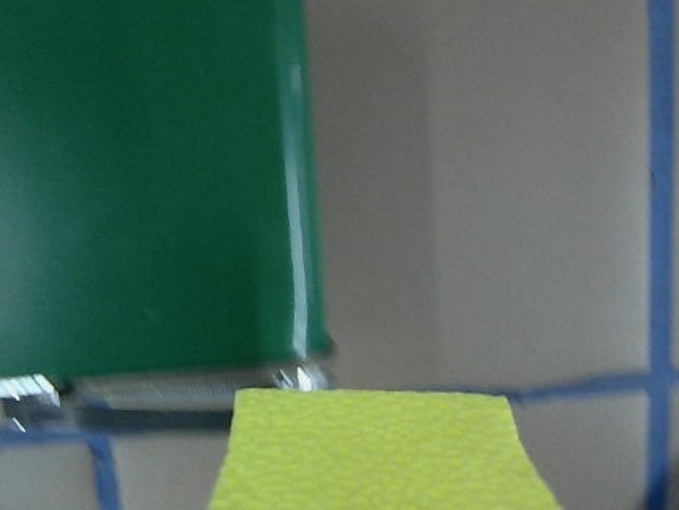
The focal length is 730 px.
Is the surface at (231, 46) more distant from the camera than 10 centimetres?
Yes
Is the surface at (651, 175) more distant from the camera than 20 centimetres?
Yes
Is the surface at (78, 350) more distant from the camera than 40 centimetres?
No
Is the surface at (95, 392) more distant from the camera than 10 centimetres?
Yes
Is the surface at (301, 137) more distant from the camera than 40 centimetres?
No
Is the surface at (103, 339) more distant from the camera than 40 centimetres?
No
